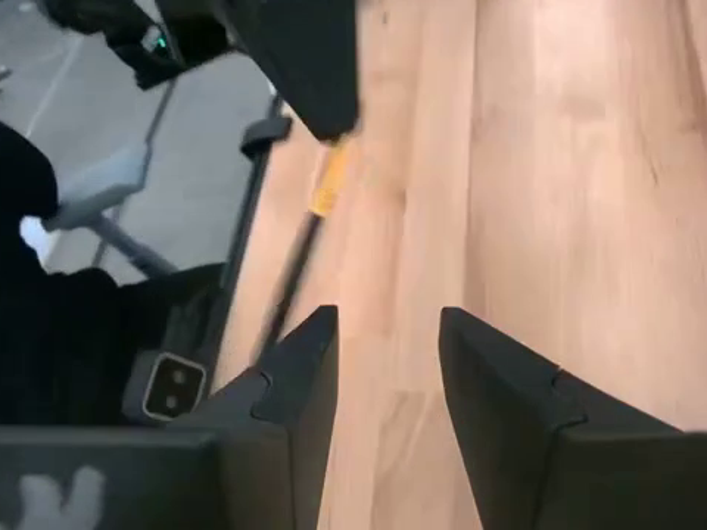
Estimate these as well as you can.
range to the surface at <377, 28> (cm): 45.7
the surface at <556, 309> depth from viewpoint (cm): 26.1
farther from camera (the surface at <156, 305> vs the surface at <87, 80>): surface at <87, 80>
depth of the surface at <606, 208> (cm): 27.2
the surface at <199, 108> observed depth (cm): 226.8
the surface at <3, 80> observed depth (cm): 427.1
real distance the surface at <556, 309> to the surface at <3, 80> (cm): 545.4
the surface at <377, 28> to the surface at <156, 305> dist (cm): 53.7
